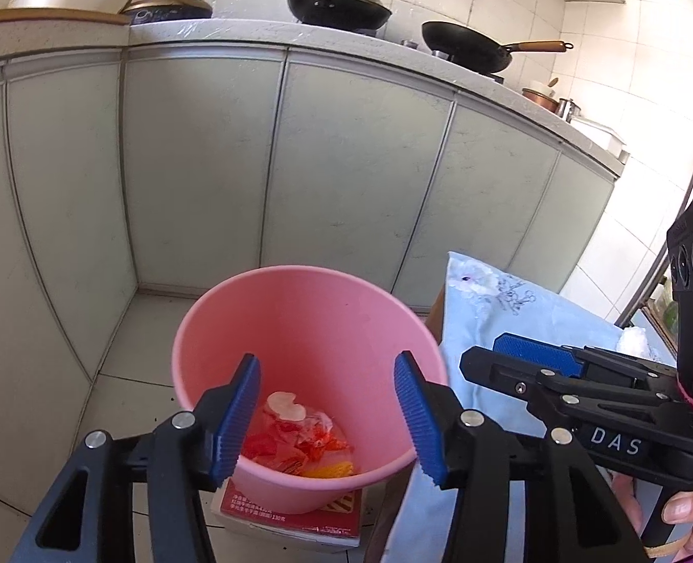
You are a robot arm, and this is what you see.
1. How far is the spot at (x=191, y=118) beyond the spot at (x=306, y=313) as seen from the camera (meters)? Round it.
0.22 meters
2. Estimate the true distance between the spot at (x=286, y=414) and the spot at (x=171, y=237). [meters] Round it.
0.63 meters
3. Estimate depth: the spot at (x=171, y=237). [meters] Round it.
0.74 meters
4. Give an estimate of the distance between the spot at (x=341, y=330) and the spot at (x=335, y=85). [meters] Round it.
0.53 meters
